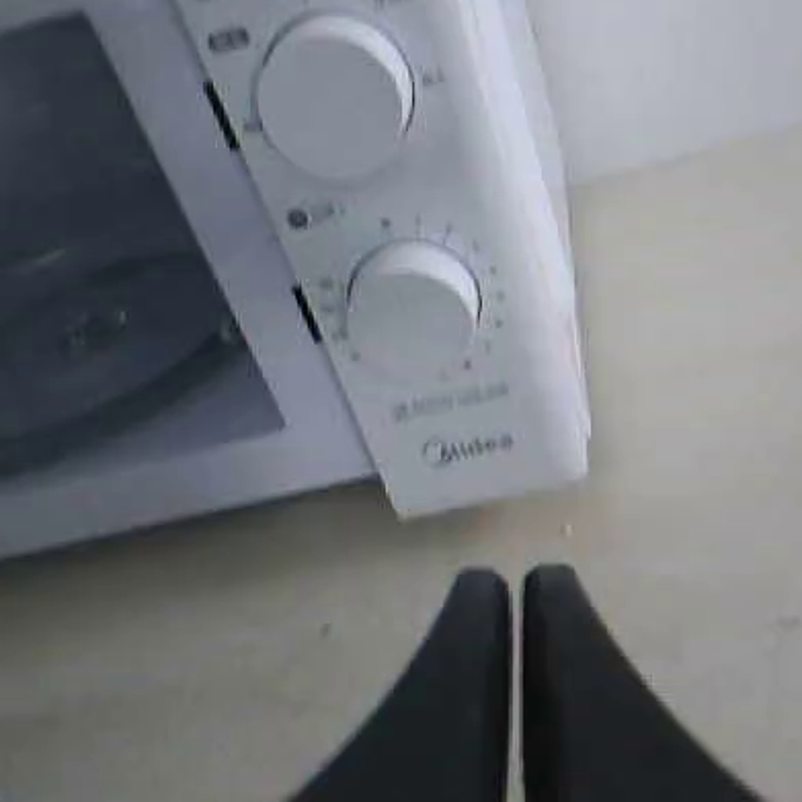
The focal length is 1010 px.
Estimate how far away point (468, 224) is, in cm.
32.8
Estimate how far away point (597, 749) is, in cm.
7.8
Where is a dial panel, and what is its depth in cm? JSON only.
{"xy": [394, 290], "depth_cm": 32.9}
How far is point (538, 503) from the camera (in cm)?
41.4
